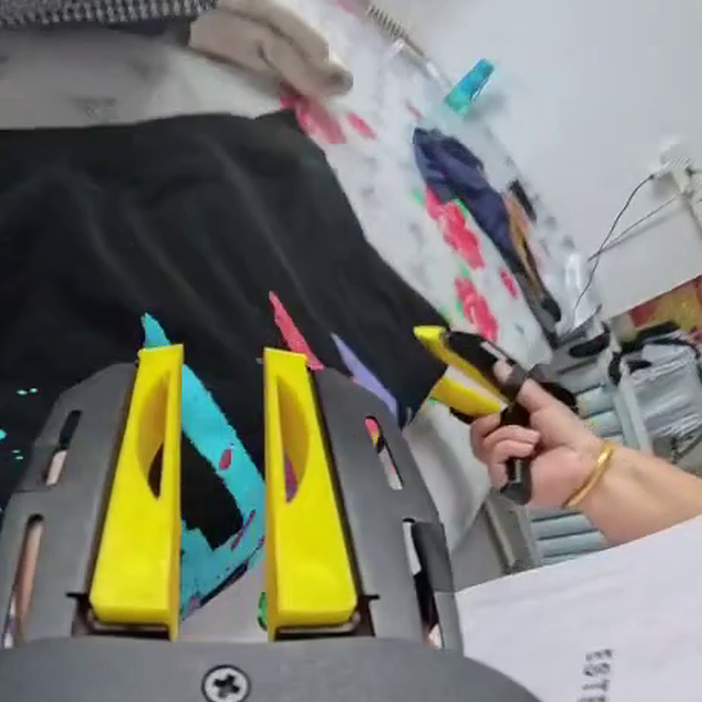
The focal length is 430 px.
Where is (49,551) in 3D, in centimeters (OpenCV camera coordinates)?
(-4.9, 3.5, 5.5)

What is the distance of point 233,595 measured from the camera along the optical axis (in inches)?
10.77

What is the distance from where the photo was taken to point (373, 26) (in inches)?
65.78

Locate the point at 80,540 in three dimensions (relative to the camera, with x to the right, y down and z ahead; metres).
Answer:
(-0.045, 0.033, 0.059)

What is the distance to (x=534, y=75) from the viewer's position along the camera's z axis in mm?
1675

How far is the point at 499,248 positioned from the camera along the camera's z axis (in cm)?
116.2

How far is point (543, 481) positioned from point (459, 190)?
926 millimetres

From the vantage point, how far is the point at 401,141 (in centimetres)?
102.0

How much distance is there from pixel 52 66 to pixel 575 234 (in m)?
2.095

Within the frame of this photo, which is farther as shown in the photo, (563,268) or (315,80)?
(563,268)

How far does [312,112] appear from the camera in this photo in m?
0.737

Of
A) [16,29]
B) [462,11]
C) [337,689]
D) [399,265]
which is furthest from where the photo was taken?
[462,11]

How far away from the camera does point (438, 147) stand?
110.1 cm

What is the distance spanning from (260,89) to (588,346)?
5.852 feet

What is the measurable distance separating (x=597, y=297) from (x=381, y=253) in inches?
66.28

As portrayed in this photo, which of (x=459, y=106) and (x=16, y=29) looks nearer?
(x=16, y=29)

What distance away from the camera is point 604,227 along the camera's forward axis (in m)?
1.809

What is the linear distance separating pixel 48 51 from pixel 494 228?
1087mm

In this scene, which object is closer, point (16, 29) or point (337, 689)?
point (337, 689)

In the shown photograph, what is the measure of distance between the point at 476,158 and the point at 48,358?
126.8cm

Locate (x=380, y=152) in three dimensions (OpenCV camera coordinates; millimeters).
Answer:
(77, -423, 878)

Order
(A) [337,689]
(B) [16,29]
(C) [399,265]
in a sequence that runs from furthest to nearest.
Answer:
(C) [399,265]
(B) [16,29]
(A) [337,689]

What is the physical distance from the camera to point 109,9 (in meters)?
0.353
